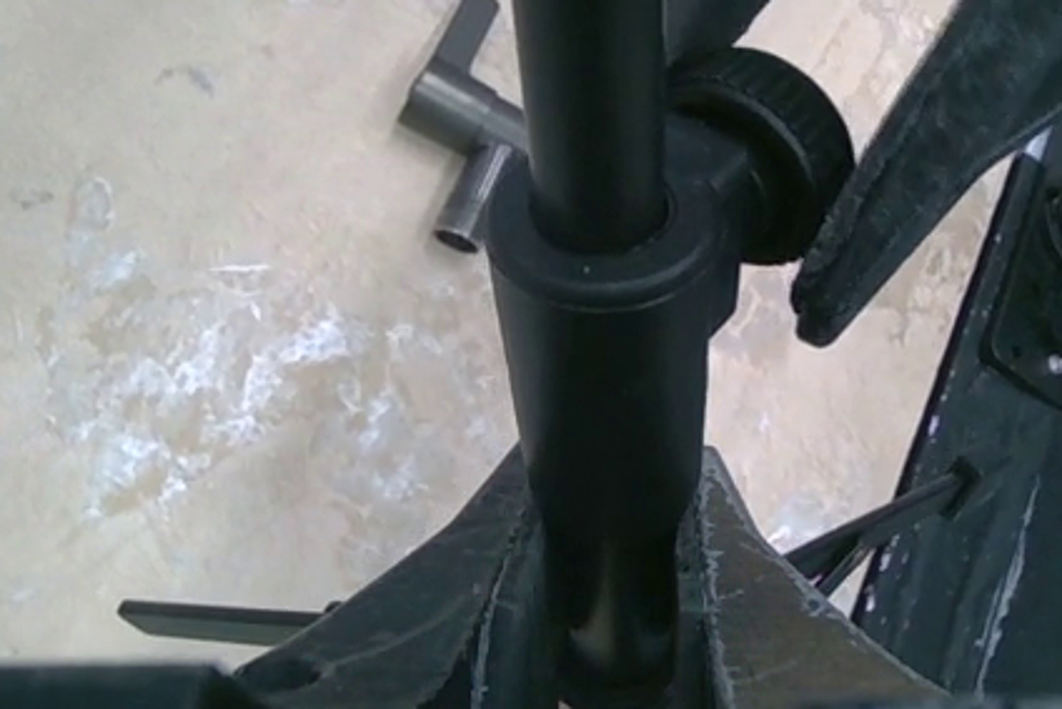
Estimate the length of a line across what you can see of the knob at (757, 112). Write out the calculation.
Real span ≈ 2.0 cm
Opposite edges: (725, 47), (816, 234)
Span in the image = √((816 - 725)² + (234 - 47)²) = 208 px
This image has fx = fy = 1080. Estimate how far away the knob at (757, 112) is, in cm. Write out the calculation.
Distance = focal length · real span / span in the image = 1080 · 2.0 / 208 = 10.4 cm
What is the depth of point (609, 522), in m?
0.106
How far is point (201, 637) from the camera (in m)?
0.341
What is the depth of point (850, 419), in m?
0.481
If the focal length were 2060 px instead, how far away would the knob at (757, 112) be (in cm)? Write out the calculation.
Distance = focal length · real span / span in the image = 2060 · 2.0 / 208 = 19.8 cm
